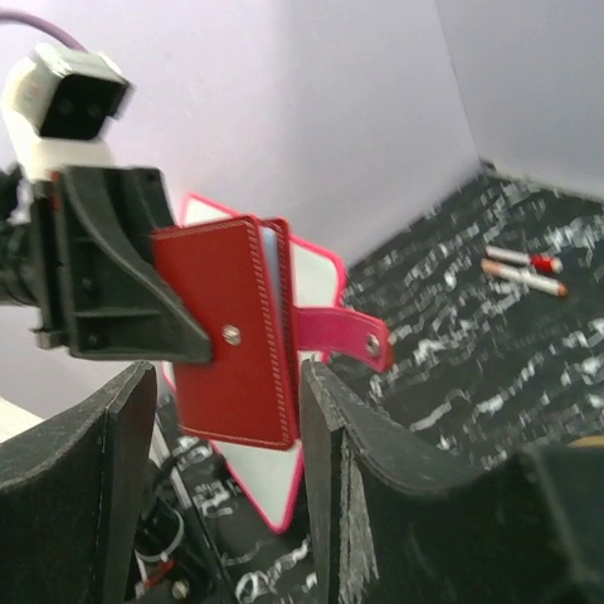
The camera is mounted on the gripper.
What forward distance along the tool axis separates the fingertips from the wallet at (224,264)? Spell it out.

eight centimetres

aligned with the wallet at (224,264) within 2 centimetres? Write 1 for yes and 0 for no.

0

